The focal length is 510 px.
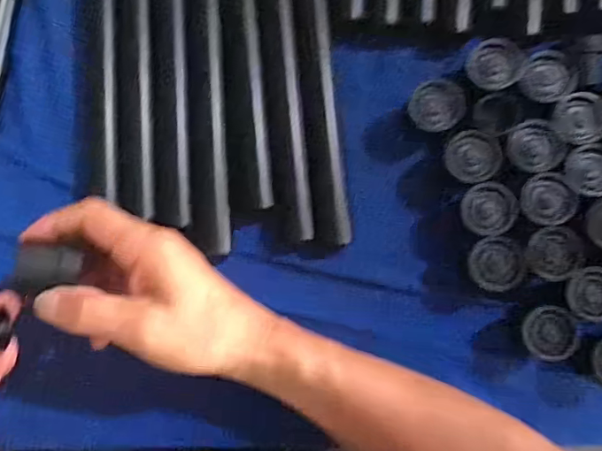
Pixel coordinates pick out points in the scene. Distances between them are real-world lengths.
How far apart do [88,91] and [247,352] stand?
221 millimetres

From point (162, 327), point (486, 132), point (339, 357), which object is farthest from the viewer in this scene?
point (486, 132)

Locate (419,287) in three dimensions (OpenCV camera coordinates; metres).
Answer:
(0.082, 0.044, 0.361)

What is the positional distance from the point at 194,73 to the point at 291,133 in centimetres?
8.2

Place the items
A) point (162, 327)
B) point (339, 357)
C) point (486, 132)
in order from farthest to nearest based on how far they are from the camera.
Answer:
point (486, 132) > point (339, 357) > point (162, 327)

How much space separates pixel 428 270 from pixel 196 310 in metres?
0.166

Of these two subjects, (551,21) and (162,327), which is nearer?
(162,327)

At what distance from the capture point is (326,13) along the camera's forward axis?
0.363 meters

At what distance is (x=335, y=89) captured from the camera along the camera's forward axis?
359 mm

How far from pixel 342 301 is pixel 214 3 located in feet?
0.771

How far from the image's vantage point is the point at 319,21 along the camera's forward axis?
0.363m

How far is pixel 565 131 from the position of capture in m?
0.341

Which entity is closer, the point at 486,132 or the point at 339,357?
the point at 339,357

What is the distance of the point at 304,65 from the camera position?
1.176ft

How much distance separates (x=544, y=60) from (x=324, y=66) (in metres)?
0.146

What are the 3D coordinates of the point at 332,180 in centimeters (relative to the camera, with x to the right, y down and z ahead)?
(2.1, -3.1, 35.2)

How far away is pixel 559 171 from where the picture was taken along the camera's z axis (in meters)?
0.339

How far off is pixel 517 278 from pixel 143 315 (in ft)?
0.757

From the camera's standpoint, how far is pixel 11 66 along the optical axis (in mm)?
359

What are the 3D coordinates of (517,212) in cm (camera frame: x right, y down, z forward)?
(13.9, -0.8, 33.6)

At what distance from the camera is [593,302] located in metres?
0.325

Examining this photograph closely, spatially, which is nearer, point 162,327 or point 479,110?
point 162,327

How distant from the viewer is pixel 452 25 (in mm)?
359
